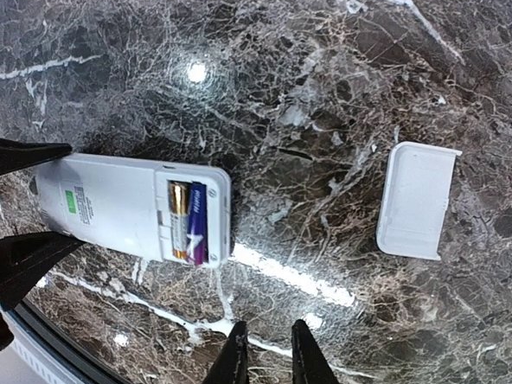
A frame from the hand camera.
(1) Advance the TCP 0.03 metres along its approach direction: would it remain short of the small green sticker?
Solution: Yes.
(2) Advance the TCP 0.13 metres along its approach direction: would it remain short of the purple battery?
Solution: No.
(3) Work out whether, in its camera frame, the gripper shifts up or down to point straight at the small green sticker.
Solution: Up.
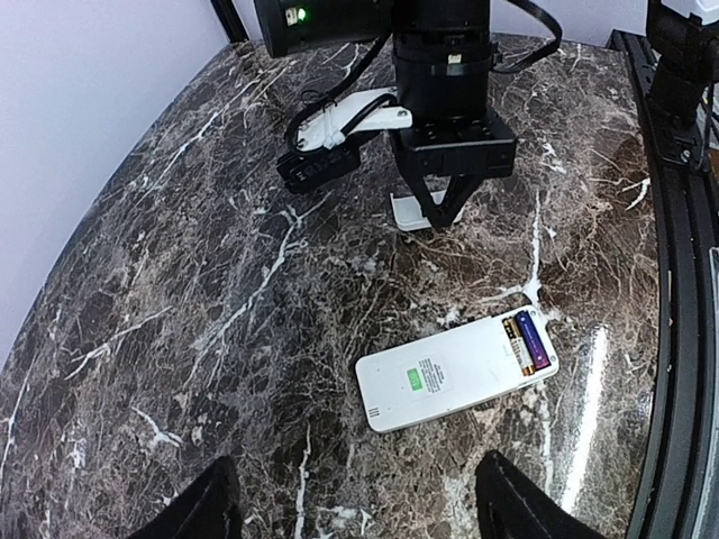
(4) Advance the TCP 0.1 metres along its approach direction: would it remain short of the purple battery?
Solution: Yes.
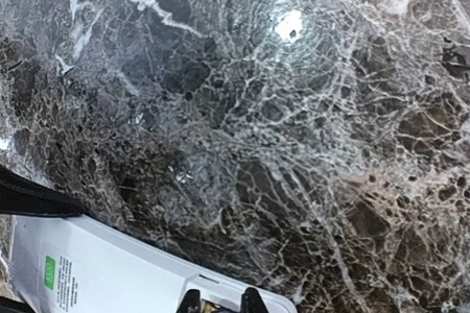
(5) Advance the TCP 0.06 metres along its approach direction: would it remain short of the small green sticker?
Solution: No.
